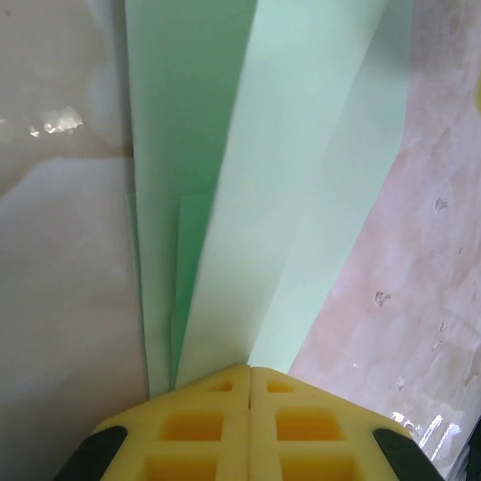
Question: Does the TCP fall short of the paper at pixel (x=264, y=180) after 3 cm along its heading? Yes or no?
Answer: No.

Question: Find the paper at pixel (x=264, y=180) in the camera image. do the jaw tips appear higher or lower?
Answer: Lower.

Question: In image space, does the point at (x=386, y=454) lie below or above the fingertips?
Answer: Below.

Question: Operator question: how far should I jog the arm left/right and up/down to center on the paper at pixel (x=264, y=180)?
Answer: 0.3 cm to the right, 4.6 cm up.

